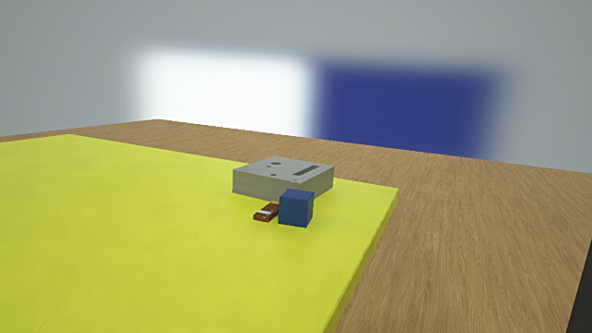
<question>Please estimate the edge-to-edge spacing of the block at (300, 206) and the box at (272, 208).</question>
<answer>10 millimetres</answer>
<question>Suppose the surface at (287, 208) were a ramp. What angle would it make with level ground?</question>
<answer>90 deg</answer>
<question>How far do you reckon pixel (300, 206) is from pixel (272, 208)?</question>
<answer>68 millimetres</answer>
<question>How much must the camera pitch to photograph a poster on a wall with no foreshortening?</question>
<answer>14 deg</answer>
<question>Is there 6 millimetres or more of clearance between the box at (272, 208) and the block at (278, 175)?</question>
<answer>yes</answer>
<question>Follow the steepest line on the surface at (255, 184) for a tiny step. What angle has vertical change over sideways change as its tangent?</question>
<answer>90 deg</answer>
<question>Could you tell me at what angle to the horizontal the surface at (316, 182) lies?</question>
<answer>90 deg</answer>
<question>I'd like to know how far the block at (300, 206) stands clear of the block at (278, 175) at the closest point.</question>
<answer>32 millimetres</answer>
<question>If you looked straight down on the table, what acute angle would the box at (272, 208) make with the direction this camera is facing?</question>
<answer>19 deg</answer>
